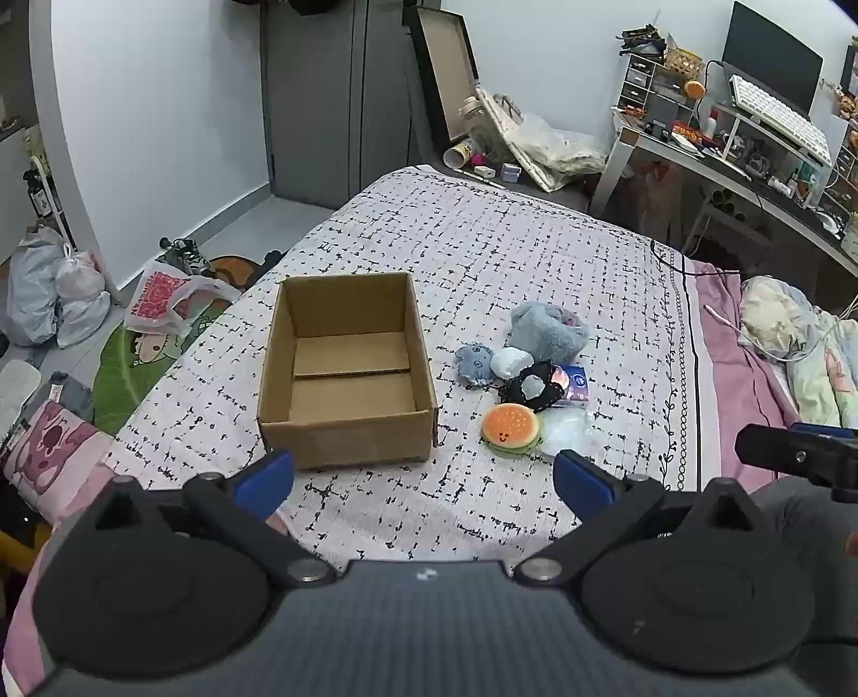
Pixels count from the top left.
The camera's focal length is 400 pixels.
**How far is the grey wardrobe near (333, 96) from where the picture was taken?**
1.272 meters

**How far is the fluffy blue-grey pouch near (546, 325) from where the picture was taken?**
0.440 meters

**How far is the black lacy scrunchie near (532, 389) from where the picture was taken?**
0.408 meters

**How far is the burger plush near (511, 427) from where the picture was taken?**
0.386 meters

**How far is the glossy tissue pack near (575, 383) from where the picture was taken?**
0.431 meters

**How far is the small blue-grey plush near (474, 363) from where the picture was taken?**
0.462 meters

